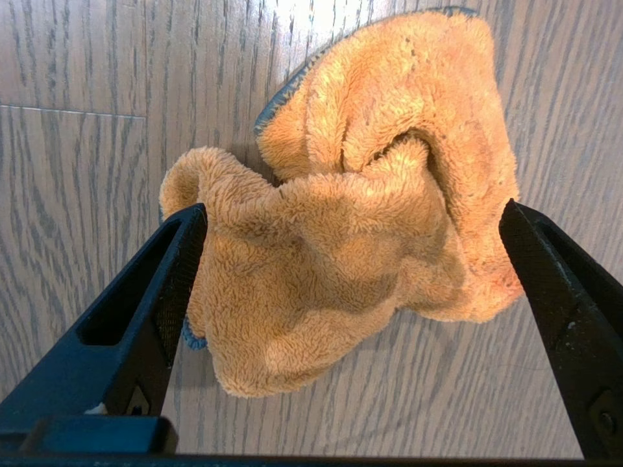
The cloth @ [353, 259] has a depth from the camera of 17 cm.
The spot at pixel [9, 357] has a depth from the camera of 22 cm.
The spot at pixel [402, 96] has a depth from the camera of 16 cm.
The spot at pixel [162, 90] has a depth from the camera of 19 cm.
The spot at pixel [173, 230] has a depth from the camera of 11 cm.
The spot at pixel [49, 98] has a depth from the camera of 18 cm.
